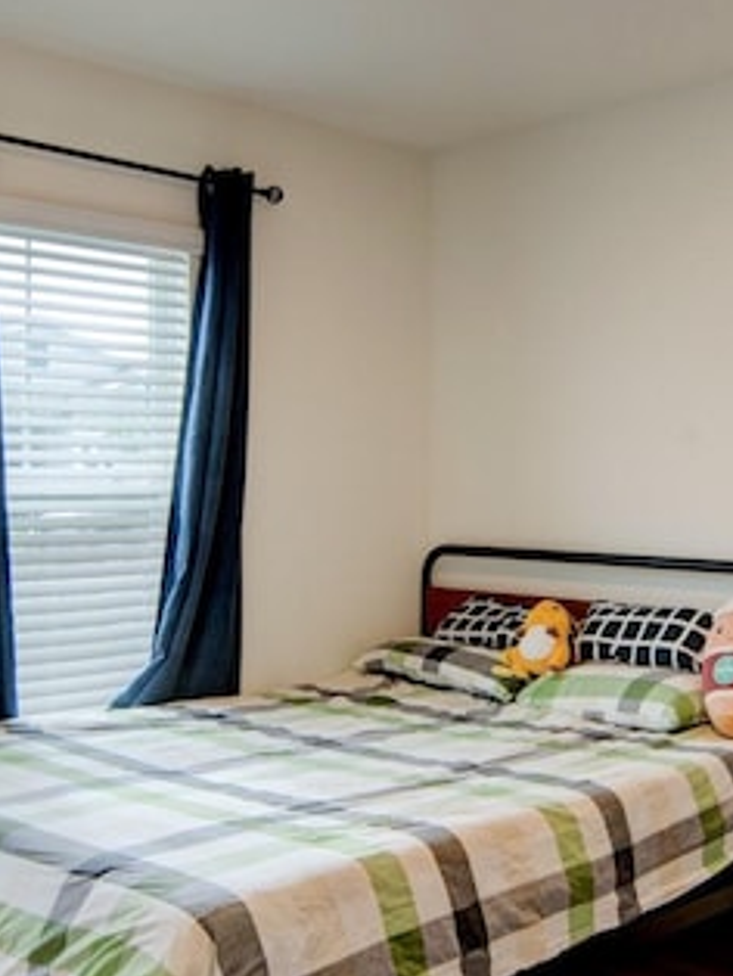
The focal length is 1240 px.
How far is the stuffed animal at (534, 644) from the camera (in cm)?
388.5
